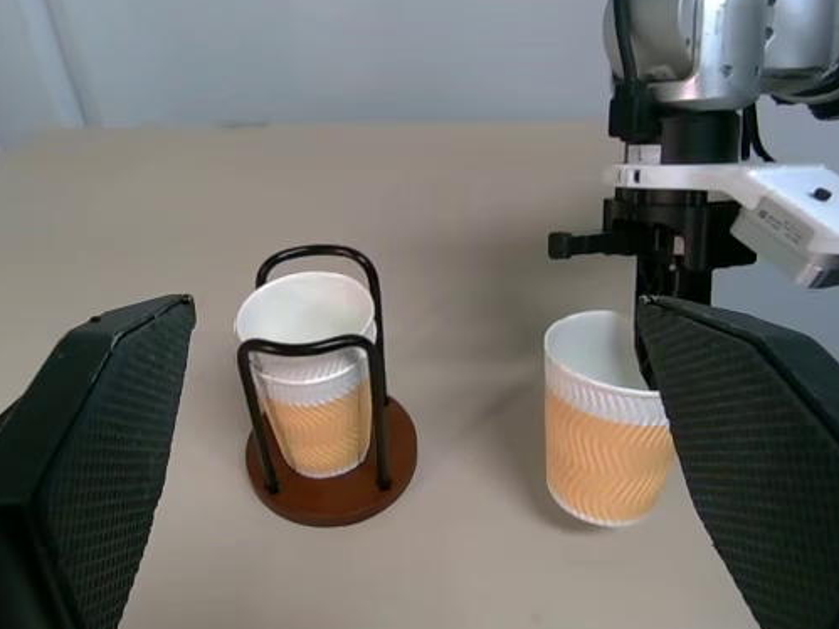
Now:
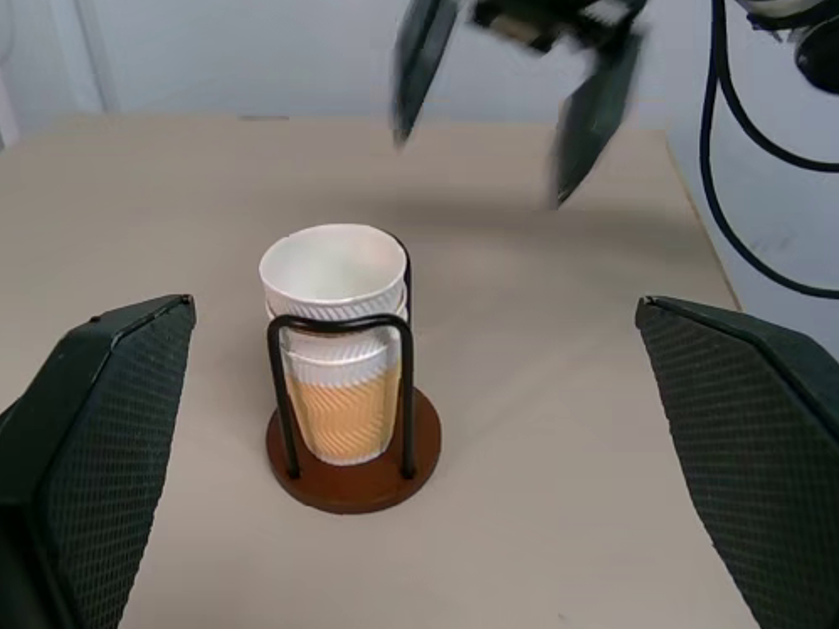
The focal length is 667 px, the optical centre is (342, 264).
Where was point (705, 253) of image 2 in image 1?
hidden
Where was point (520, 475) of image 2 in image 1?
[494, 481]
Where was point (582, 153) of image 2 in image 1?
moved
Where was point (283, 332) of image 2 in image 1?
[253, 355]
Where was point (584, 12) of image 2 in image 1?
moved
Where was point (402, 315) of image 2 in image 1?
[369, 333]
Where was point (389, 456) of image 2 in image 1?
[366, 468]
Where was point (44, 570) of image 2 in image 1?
on the gripper
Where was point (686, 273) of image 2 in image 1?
hidden
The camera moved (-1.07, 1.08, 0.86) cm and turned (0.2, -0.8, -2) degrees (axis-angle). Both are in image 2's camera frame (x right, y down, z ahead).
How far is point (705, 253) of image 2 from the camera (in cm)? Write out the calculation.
Match in image 1: hidden, so can't triangulate
Depth by eye ≈ 50.2 cm
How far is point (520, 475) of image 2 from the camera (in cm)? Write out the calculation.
Match in image 1: (494, 481)
Lens distortion: small
Corrected for the turn = (494, 481) rotated by (-0.2, 0.8, 2) degrees = (496, 490)
Shift in x = 496 - 520 = -24 px
Pixels from centre = 496 - 342 = 154 px
Depth = (focal length * move right - pixels from centre * move ahead) / shift = (667 * (-1.07) - 154 * 0.86) / (-24) = (-713.69 - 132.44) / (-24) = -846.13 / (-24) = 35.3 cm
